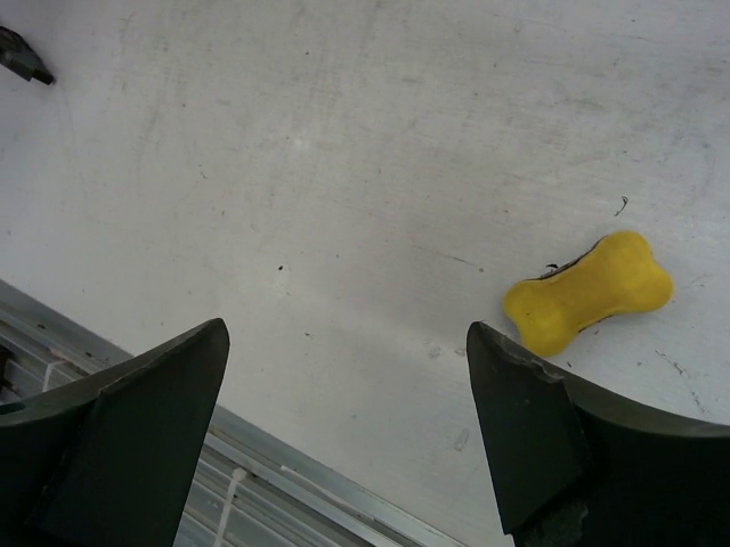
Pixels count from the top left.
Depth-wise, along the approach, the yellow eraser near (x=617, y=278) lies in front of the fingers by 52 mm.
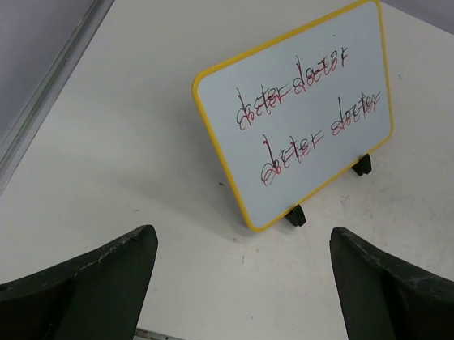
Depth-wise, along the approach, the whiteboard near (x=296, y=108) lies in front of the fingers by 256 mm.
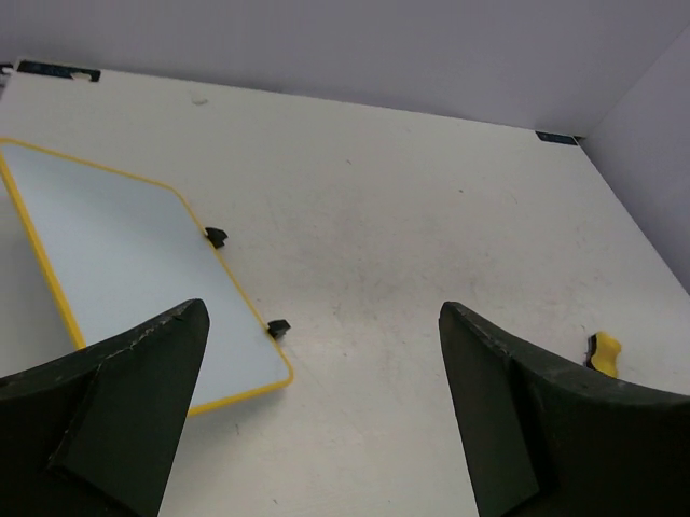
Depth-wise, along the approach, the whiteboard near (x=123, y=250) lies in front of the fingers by 172 mm.
